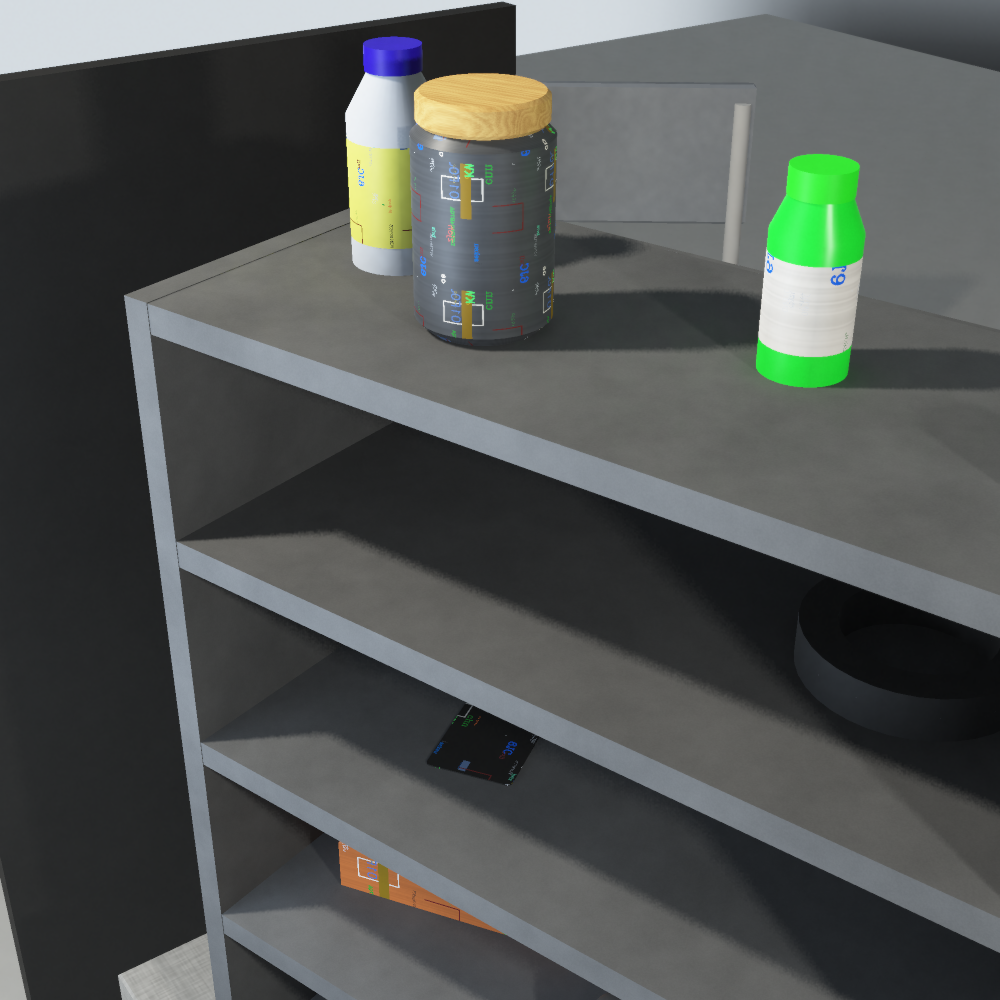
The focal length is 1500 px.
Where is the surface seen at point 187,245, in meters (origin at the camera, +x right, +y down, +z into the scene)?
(-0.253, -0.206, 1.218)

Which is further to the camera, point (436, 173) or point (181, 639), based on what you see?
point (181, 639)

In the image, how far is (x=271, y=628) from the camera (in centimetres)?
92.4

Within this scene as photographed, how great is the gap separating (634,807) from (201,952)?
1.515ft

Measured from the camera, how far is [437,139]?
67.3 cm

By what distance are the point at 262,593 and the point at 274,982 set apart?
0.377 meters

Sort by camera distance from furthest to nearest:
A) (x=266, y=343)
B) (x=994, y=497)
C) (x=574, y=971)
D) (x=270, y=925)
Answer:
(x=270, y=925) → (x=574, y=971) → (x=266, y=343) → (x=994, y=497)

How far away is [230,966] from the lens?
998 mm

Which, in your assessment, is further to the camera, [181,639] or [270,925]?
[270,925]

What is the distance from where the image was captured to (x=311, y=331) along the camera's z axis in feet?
2.402

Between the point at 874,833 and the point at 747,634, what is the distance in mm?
149

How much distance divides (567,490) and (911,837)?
323 mm

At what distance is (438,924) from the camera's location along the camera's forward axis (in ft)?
3.167

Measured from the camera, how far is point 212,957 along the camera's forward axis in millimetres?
1003

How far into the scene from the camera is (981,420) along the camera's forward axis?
0.650m

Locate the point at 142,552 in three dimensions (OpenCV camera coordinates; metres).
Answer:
(-0.313, 0.046, 1.314)

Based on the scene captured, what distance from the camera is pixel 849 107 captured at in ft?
18.082
